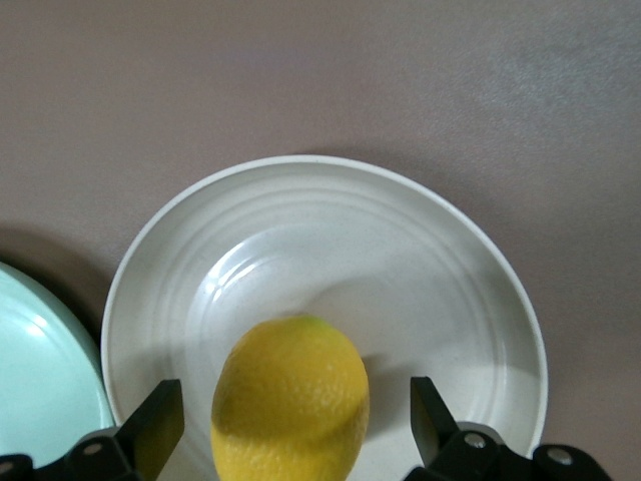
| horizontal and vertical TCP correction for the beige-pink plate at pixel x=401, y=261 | right: 46 millimeters, then up: 50 millimeters |
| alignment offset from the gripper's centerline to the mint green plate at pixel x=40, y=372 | left: 150 millimeters, then down: 21 millimeters |
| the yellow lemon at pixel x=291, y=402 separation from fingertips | 33 millimeters |
